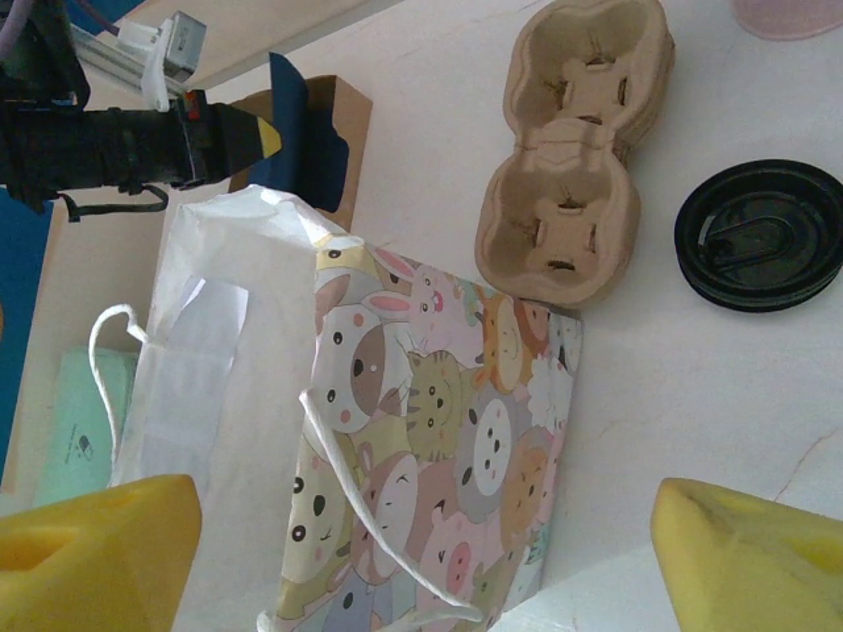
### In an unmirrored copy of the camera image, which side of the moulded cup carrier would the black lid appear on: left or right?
Right.

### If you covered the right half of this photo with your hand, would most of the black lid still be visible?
No.

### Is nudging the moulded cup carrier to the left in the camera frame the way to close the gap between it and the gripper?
Yes.

